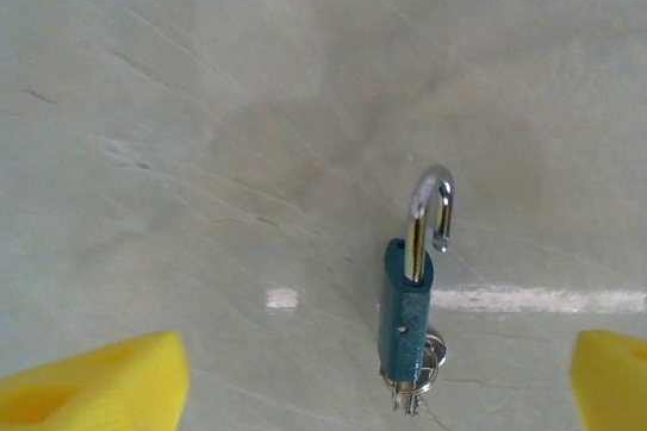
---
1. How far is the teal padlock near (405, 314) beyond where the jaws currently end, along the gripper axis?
0.010 meters
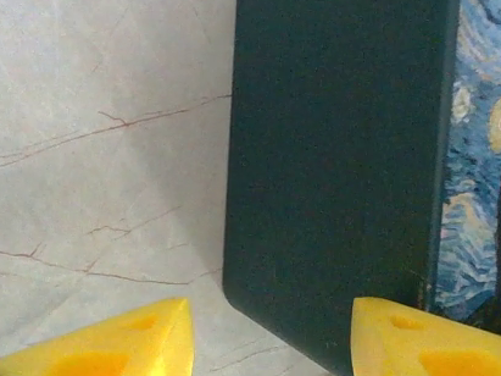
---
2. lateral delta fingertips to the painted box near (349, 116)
0.017 meters to the right
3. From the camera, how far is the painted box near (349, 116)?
0.106 meters
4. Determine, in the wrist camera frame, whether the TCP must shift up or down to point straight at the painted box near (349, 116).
Up
